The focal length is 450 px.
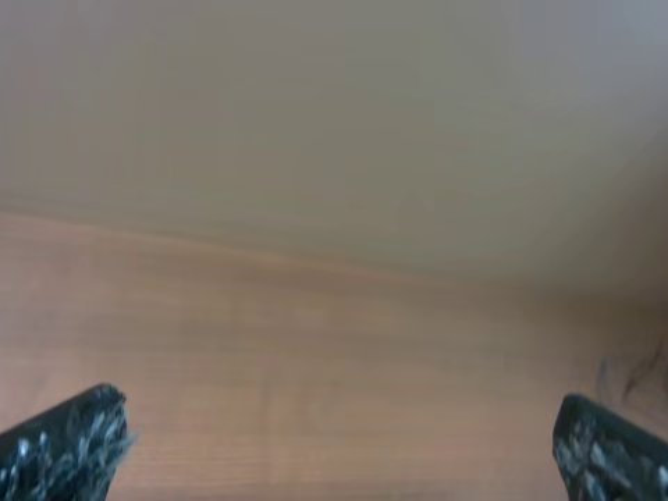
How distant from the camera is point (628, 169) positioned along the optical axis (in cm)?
71.7

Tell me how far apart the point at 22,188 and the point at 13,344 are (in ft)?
0.966

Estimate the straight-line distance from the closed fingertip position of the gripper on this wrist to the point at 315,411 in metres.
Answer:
0.284

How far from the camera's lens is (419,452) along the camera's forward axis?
35.0 centimetres

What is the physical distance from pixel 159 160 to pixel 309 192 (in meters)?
0.199

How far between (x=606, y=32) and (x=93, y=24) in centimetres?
64.4

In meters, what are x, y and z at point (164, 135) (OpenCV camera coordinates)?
(-0.209, -0.142, 0.563)

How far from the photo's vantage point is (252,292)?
19.55 inches

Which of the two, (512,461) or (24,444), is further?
(512,461)

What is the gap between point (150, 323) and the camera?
0.408 meters

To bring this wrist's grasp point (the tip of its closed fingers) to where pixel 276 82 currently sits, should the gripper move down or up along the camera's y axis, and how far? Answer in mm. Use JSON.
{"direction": "up", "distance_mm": 241}

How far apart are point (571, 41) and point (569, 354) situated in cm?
41.8

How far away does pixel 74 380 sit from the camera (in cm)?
33.0

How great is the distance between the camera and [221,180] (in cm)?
60.4

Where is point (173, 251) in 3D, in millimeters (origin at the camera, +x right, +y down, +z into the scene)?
(-188, 1, 533)

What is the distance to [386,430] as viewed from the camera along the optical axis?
36.3 cm

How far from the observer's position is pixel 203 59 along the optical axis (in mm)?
531

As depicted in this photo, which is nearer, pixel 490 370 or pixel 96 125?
pixel 490 370

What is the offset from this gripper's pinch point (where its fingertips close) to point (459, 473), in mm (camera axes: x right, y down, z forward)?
(95, 138, 247)

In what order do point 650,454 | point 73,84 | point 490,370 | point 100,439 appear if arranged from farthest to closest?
point 73,84 → point 490,370 → point 100,439 → point 650,454

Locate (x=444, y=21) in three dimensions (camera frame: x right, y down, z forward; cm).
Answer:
(13.9, -28.7, 56.0)

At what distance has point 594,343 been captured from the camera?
600 millimetres

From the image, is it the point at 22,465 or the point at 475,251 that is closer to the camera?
the point at 22,465

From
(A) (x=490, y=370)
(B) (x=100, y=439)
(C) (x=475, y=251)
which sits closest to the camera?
(B) (x=100, y=439)

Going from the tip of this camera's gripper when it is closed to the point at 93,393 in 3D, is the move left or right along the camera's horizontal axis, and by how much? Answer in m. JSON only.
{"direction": "left", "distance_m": 0.047}

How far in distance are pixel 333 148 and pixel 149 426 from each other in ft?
1.367

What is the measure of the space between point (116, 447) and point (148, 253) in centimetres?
45.2
